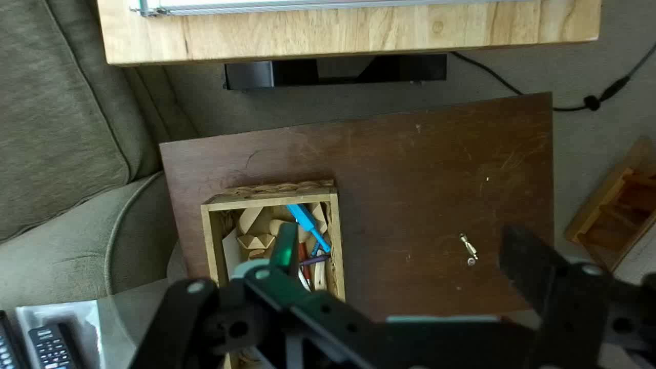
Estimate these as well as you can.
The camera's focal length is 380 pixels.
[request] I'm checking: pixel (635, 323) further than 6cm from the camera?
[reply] yes
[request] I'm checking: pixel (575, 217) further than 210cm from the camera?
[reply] no
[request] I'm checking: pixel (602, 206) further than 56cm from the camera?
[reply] yes
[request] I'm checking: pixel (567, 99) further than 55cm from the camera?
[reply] yes
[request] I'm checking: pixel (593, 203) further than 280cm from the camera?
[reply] no
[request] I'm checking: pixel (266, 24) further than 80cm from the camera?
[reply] no
